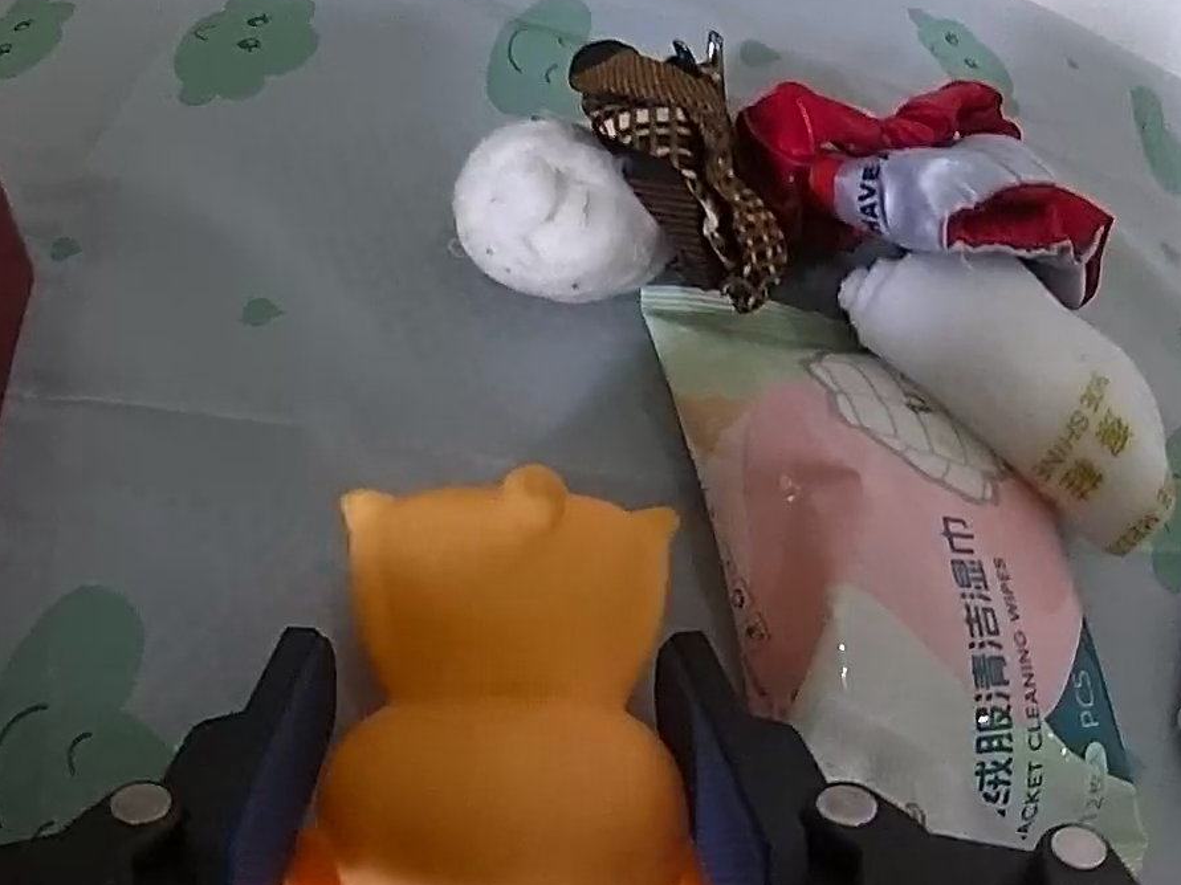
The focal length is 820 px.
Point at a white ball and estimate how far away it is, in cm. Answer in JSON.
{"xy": [548, 217], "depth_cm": 15.7}
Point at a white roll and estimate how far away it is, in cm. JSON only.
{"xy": [1025, 390], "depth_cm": 13.1}
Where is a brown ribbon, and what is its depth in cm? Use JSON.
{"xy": [693, 151], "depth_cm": 14.2}
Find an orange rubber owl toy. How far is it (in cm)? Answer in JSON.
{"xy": [508, 761], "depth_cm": 9.2}
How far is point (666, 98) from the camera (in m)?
0.140
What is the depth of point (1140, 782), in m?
0.130
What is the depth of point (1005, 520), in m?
0.129
